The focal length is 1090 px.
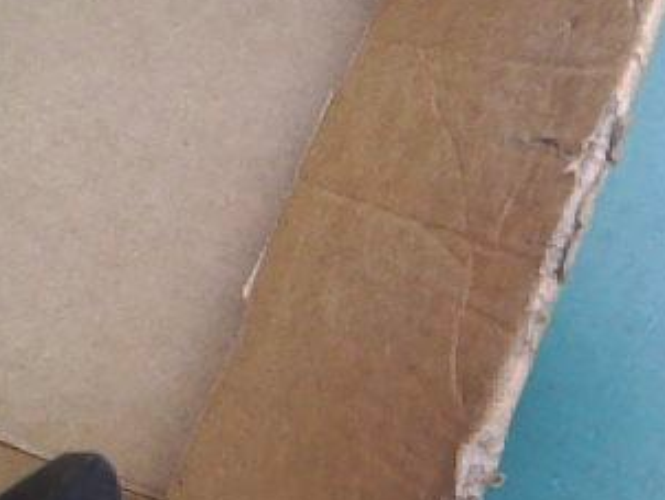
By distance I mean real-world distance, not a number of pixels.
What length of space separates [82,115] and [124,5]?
3.2 centimetres

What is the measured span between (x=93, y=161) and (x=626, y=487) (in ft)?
0.55

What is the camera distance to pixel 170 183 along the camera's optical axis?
0.30m

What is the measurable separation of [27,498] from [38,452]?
0.20m

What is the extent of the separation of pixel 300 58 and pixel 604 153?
0.477 feet

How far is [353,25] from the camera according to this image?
0.970ft

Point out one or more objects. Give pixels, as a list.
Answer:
- box [450,214]

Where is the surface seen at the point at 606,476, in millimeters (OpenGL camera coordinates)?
(73, -61, -285)

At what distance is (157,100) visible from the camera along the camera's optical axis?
30.2cm

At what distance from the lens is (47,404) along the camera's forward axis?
0.30m

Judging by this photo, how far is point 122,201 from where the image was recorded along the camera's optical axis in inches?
11.93

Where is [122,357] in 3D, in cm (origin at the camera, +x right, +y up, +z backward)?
(-5.5, -2.9, -30.0)

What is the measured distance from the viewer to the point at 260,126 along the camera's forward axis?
29.9 cm

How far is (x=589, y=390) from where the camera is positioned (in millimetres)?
286

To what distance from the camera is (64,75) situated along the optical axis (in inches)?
11.97
